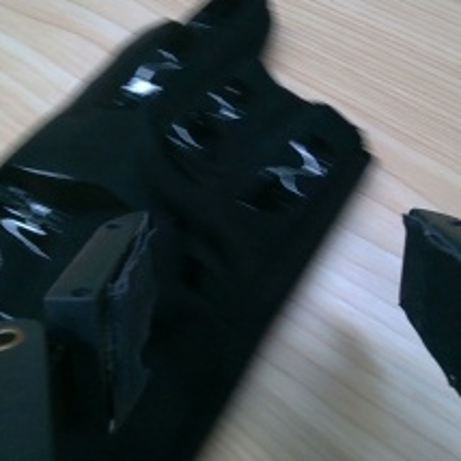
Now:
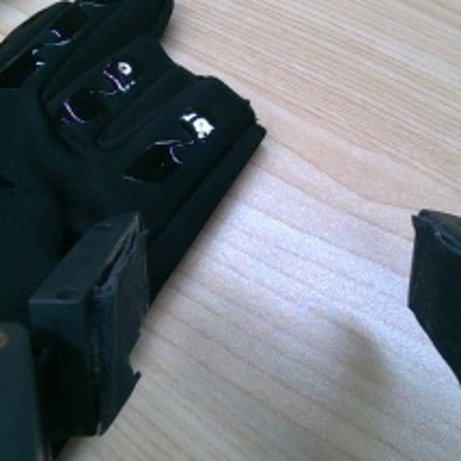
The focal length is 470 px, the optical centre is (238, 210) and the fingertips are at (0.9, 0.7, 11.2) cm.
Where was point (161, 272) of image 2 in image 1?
[272, 299]
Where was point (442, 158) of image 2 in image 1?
out of view
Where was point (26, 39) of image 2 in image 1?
[135, 58]
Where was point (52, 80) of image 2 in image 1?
[163, 102]
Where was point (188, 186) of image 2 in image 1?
[299, 214]
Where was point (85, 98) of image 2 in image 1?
[199, 122]
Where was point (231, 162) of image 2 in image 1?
[340, 190]
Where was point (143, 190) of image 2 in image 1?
[256, 217]
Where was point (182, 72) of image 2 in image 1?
[288, 95]
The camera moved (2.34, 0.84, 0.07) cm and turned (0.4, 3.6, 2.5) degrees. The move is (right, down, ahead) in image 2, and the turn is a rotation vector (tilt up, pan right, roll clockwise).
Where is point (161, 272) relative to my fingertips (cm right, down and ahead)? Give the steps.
In image 1: (272, 299)
Lens distortion: small
Without the rotation = (272, 299) rotated by (-0.4, -3.6, -2.5) degrees = (246, 301)
Shift in x = 246 − 161 = 85 px
Pixels from centre = 246 − 238 = 8 px
Depth = (focal length × move right − pixels from centre × move ahead) ÷ shift = (470 × 2.34 − 8 × 0.07) ÷ 85 = (1099.8 − 0.56) ÷ 85 = 1099.24 ÷ 85 = 12.9 cm
Right of the camera = (x − centre x) × depth ÷ focal length = (161 − 238) × 12.9 ÷ 470 = -2.1 cm
Down from the camera = (y − centre y) × depth ÷ focal length = (272 − 210) × 12.9 ÷ 470 = 1.7 cm
From the fingertips = (right, down, depth) − fingertips = (-2.1, 1.7, 12.9) − (0.9, 0.7, 11.2) = (-3.0, 1.0, 1.7) cm
Between the fingers? maybe
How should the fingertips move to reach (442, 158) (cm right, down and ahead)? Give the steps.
In image 1: out of view, so can't triangulate
Depth ≈ 15.0 cm
Right of the camera = (x − centre x) × depth ÷ focal length = (442 − 238) × 15.0 ÷ 470 = 6.5 cm
Down from the camera = (y − centre y) × depth ÷ focal length = (158 − 210) × 15.0 ÷ 470 = -1.7 cm
From the fingertips = (right, down, depth) − fingertips = (6.5, -1.7, 15.0) − (0.9, 0.7, 11.2) = (5.6, -2.4, 3.8) cm
Between the fingers? no
